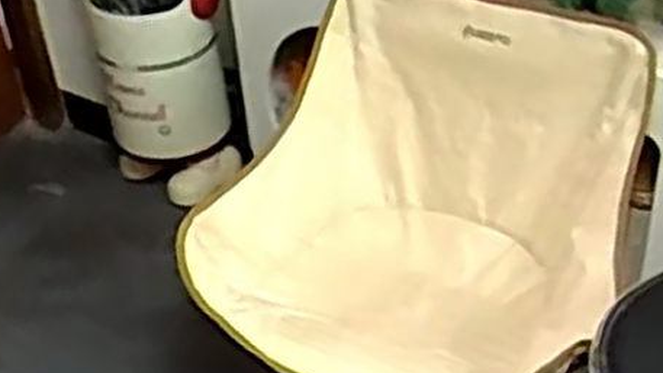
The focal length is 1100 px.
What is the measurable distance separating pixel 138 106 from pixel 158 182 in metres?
0.242

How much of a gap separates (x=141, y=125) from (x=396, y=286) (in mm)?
849

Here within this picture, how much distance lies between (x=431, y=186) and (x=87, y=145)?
1.189 metres

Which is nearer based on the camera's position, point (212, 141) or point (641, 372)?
point (641, 372)

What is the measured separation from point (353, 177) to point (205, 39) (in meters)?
0.676

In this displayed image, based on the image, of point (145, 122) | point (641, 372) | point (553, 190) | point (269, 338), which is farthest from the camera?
point (145, 122)

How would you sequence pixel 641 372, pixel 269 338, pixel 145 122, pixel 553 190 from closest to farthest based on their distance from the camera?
pixel 641 372 < pixel 269 338 < pixel 553 190 < pixel 145 122

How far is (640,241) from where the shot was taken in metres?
1.835

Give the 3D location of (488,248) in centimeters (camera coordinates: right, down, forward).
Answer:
(24.6, 9.8, 172.1)

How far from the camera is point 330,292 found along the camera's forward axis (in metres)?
1.747

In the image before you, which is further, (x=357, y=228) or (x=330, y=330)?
(x=357, y=228)

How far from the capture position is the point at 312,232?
5.807 ft

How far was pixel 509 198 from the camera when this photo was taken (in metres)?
1.799

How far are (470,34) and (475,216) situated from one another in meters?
0.307

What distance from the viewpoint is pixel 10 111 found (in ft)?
9.230

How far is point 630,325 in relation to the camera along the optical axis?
126.4cm

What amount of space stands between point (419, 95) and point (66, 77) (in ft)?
3.786

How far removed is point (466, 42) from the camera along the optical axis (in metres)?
1.754

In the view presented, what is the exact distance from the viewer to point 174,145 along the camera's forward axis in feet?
8.164

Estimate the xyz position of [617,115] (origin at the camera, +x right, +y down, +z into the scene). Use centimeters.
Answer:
(42.7, -10.7, 163.3)

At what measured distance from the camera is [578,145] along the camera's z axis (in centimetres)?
169.8

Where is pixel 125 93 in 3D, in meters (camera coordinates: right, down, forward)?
(-0.433, -0.195, 2.405)
